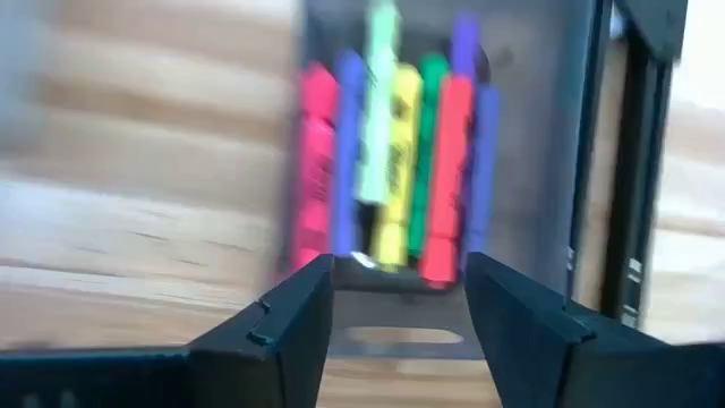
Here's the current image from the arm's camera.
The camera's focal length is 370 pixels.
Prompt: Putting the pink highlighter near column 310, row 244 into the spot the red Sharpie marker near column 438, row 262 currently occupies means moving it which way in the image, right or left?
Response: right

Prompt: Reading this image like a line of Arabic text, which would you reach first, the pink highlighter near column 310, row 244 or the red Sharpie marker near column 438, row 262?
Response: the red Sharpie marker

